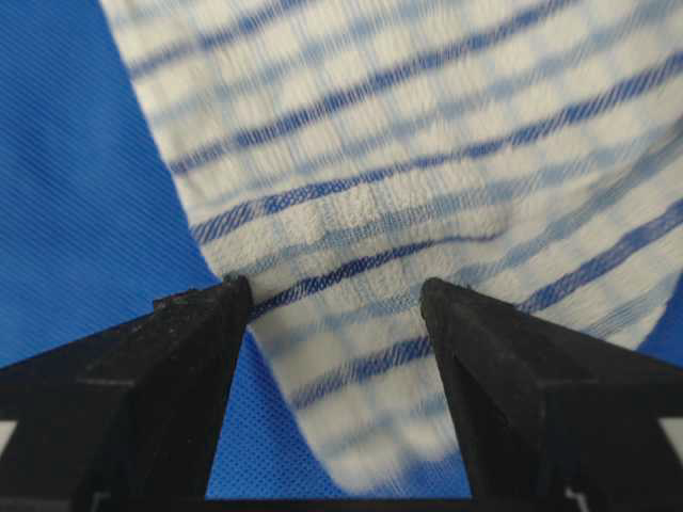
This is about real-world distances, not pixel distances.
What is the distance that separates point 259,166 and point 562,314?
7.9cm

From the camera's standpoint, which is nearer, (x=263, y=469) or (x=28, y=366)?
(x=28, y=366)

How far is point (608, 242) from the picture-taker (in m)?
0.164

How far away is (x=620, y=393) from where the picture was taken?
84 millimetres

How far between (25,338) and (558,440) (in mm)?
135

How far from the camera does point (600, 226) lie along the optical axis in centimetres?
16.6

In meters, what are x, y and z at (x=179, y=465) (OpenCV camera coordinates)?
(-0.026, 0.034, 0.117)

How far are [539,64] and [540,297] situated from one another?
56 millimetres

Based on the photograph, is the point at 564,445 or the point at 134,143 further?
the point at 134,143

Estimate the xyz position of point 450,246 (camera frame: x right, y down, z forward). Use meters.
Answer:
(0.027, -0.005, 0.166)

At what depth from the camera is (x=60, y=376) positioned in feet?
0.299

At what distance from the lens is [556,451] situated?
0.269ft

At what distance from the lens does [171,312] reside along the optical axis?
124 mm

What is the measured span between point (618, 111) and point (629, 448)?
11.1 cm

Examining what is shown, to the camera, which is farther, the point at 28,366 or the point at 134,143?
the point at 134,143

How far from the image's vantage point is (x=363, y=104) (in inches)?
6.50

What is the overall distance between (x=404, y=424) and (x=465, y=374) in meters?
0.042

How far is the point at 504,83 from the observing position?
16.6 cm

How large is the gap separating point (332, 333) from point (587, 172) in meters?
0.072

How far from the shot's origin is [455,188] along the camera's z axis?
0.163 metres

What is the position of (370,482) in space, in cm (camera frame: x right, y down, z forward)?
(0.8, 5.2, 16.7)
